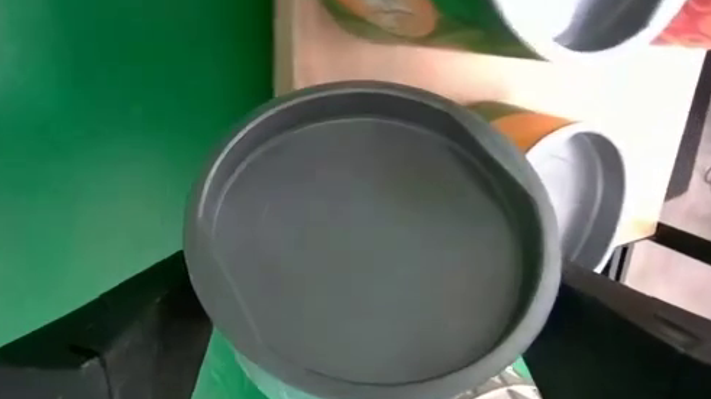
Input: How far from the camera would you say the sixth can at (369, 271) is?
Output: I'd say 8.6 centimeters.
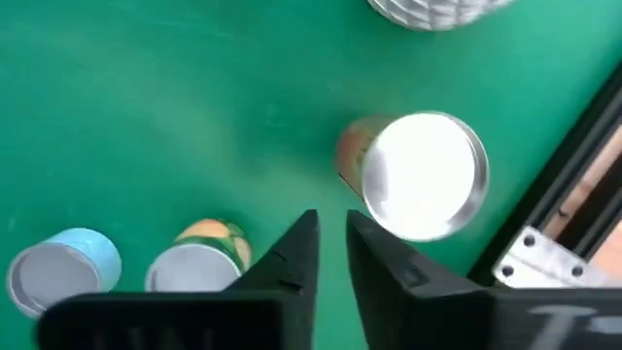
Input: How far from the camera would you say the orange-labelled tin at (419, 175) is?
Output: I'd say 16.9 centimeters.
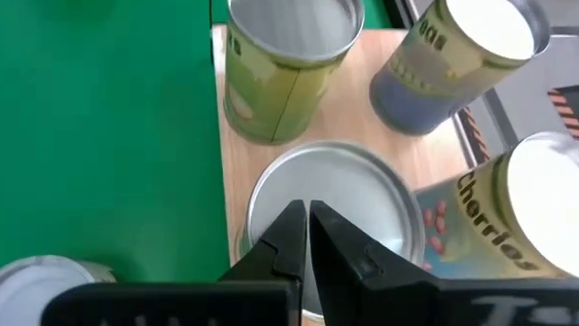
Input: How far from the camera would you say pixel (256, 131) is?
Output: I'd say 21.3 centimeters.
